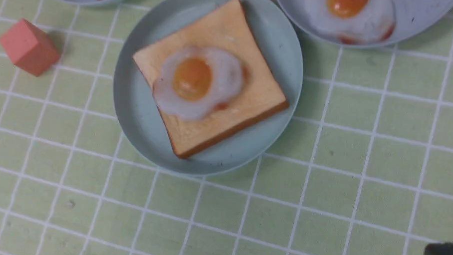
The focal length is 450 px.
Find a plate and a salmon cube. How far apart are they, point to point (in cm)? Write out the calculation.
Plate: at (194, 2), depth ≈ 45.3 cm
Salmon cube: at (25, 42), depth ≈ 46.3 cm
Gap in the image plane ≈ 17.7 cm
Depth gap = 46.3 − 45.3 = 1.0 cm
Total distance = √(gap in the image plane² + depth gap²) = √(17.7² + 1.0²) = 17.7 cm
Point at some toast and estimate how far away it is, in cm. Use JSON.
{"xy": [220, 29], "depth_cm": 42.9}
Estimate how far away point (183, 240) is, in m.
0.426
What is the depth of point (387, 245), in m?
0.385
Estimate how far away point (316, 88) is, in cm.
42.4
